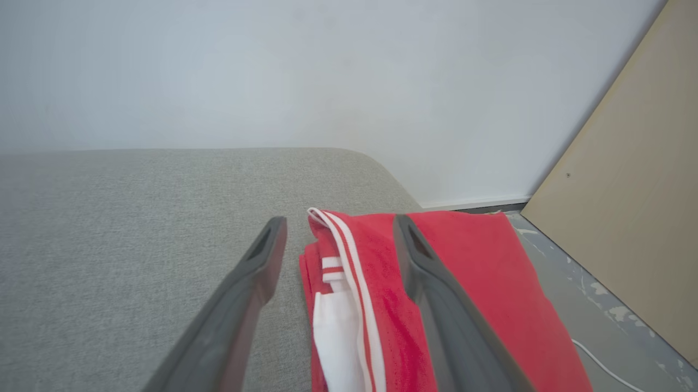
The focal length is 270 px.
Q1. Estimate the distance from the camera to the spot at (605, 26).
1. 0.597 metres
2. 1.276 metres
3. 2.728 metres
A1. 1

Q2. Give me the range from the camera to the spot at (489, 73).
1. 2.310 metres
2. 4.573 metres
3. 1.167 metres
4. 0.589 metres
A2. 4

Q3. Checking: how far is the spot at (565, 225) from the spot at (605, 26)?
1. 0.874 metres
2. 1.361 metres
3. 0.561 metres
4. 0.360 metres
A3. 3

Q4. The spot at (565, 225) or the spot at (189, 55), farther from camera?
1. the spot at (189, 55)
2. the spot at (565, 225)
A4. 2

Q5. Does the camera see the spot at (413, 83) at a greater distance than the spot at (541, 151)?
1. No
2. Yes
A5. 1

Q6. Depth estimate for the spot at (329, 46), please.
1. 0.462 metres
2. 0.809 metres
A6. 1

